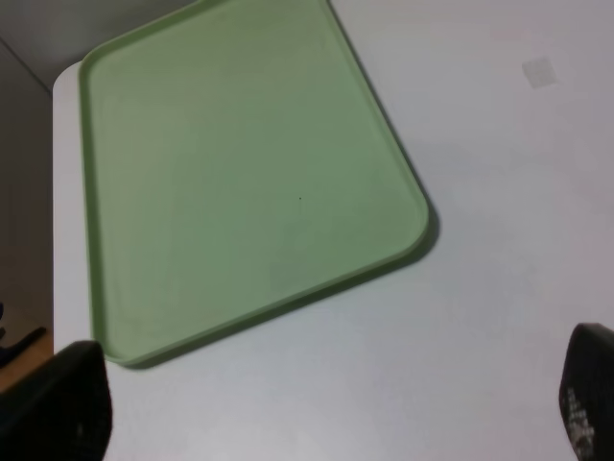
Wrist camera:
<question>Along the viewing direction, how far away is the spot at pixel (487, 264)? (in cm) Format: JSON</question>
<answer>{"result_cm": 38.3}</answer>
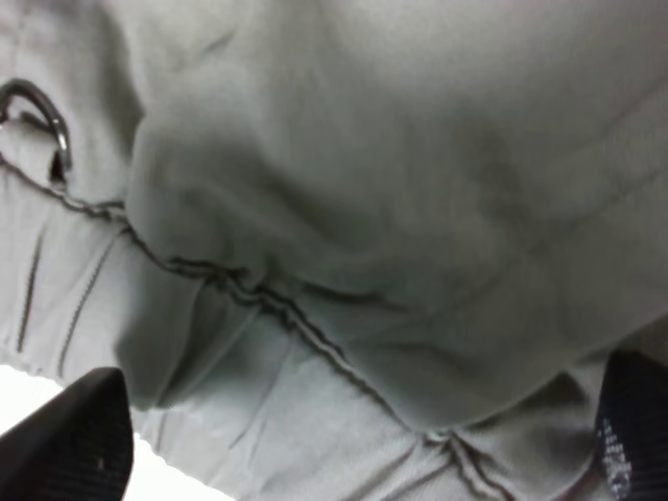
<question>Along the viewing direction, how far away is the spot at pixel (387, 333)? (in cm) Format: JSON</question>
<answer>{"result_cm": 12.7}</answer>
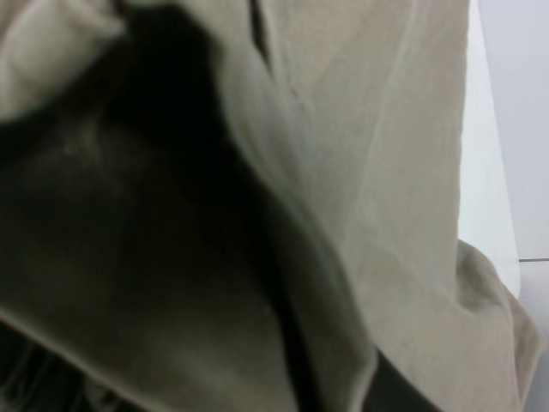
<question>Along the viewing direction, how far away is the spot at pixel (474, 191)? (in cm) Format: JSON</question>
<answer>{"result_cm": 47.7}</answer>
